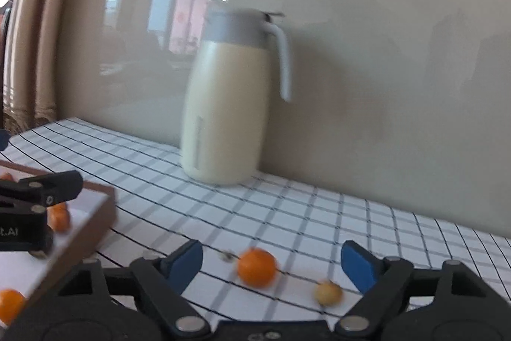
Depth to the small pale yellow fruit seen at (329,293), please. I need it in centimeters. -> Its depth is about 24.0 centimeters.
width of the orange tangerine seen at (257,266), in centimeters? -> It's about 3.9 centimeters across.
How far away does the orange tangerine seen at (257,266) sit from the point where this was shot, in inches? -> Maybe 9.7 inches.
